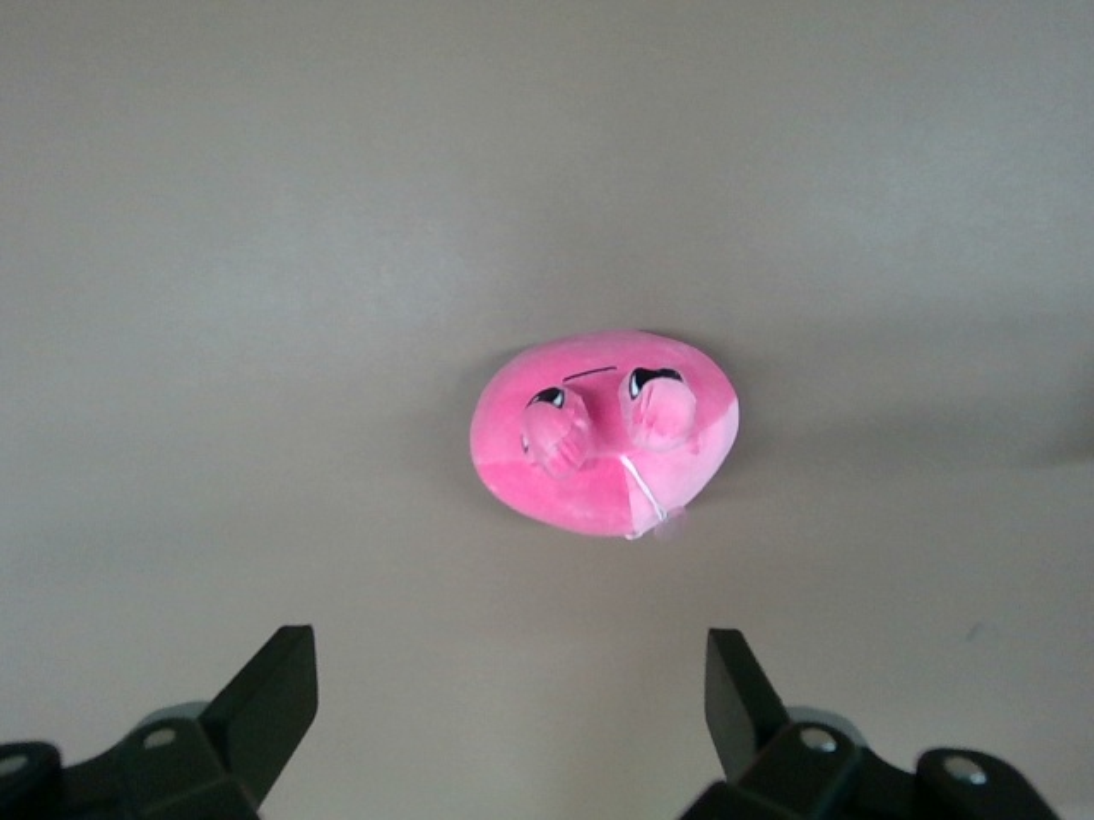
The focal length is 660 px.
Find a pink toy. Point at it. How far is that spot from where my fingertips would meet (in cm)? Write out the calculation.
Where the fingertips would meet: at (510, 667), depth ≈ 16.4 cm
Pink toy: at (605, 427), depth ≈ 40.5 cm
Forward = object depth - fingertip depth = 40.5 - 16.4 = 24.1 cm
Right of the fingertips ≈ 4.3 cm
Down from the fingertips ≈ -5.6 cm
Total distance = √(forward² + right² + down²) = √(24.1² + 4.3² + (-5.6)²) = 25.1 cm
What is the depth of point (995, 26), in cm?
48.1
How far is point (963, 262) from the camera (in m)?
0.512
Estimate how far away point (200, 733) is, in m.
0.112
